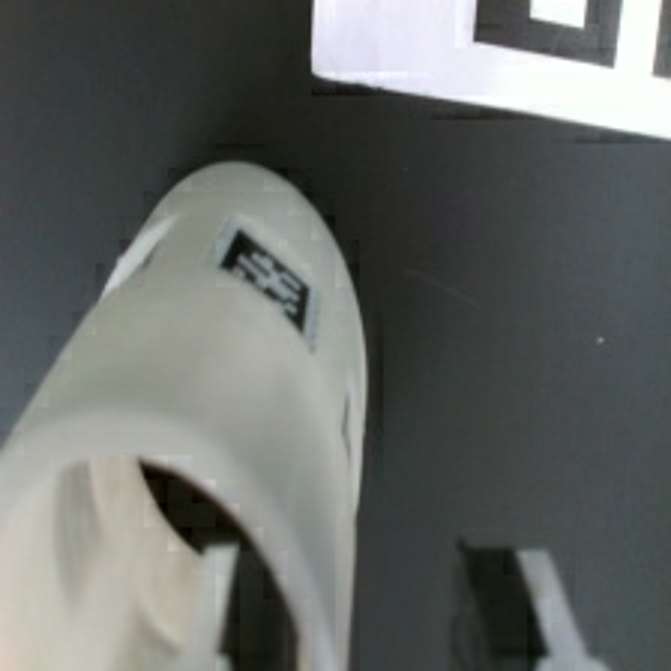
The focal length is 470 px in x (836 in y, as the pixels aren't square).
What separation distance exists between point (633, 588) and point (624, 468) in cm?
3.0

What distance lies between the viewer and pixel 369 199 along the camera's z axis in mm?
163

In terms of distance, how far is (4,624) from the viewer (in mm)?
92

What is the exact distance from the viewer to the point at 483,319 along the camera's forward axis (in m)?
0.171

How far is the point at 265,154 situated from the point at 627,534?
159mm

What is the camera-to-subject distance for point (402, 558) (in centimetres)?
18.2

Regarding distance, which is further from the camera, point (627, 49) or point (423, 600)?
point (423, 600)

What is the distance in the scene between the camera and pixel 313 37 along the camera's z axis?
0.510ft

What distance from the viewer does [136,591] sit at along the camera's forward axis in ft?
0.467

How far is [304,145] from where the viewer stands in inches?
6.30

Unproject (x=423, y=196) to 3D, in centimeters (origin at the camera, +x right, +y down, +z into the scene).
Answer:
(2.9, -2.6, 16.4)

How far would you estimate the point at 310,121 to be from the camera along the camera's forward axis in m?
0.159

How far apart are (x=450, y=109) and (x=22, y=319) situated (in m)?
0.153

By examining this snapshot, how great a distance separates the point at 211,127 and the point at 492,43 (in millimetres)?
95

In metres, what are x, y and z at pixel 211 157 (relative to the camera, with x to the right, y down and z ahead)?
(-0.043, -0.033, 0.159)

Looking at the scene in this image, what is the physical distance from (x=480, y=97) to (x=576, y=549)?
105mm

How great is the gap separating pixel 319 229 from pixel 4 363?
11.4 centimetres

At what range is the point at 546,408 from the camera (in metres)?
0.176

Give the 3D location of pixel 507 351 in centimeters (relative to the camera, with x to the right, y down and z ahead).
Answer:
(6.1, 0.4, 17.3)

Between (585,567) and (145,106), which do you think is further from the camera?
(585,567)

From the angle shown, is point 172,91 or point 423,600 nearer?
point 172,91
